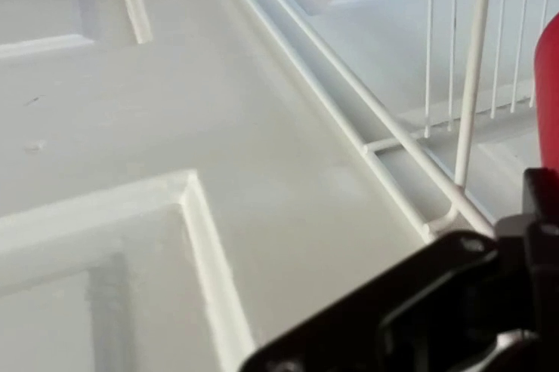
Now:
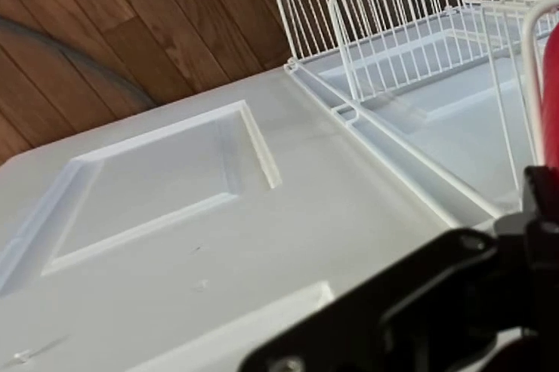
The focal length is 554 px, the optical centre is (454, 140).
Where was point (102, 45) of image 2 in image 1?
out of view
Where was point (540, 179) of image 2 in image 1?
on the gripper
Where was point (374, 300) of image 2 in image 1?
on the gripper
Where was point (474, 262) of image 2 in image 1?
on the gripper
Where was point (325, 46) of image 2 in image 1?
out of view
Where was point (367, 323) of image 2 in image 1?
on the gripper
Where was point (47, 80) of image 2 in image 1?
out of view
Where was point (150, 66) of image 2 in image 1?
out of view
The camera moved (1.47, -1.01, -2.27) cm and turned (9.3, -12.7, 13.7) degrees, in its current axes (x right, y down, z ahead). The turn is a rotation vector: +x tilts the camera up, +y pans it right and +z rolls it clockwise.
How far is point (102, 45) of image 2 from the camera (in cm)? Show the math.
Same point in image 1: out of view, so can't triangulate
Depth ~ 84.9 cm
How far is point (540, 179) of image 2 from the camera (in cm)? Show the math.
Same point in image 1: it moves with the camera, so can't triangulate
Depth ~ 15.8 cm
